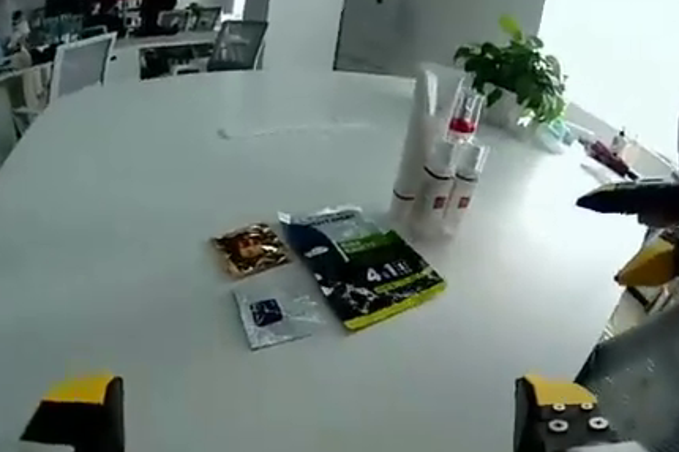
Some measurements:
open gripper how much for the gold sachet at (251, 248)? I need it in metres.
0.059 metres
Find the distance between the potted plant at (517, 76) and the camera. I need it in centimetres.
80.9 centimetres
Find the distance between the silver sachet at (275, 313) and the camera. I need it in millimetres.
263 millimetres
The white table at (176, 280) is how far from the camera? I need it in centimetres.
27.3 centimetres
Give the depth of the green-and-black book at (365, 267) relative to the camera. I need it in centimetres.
31.5 centimetres
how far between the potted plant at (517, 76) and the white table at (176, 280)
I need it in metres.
1.036 metres
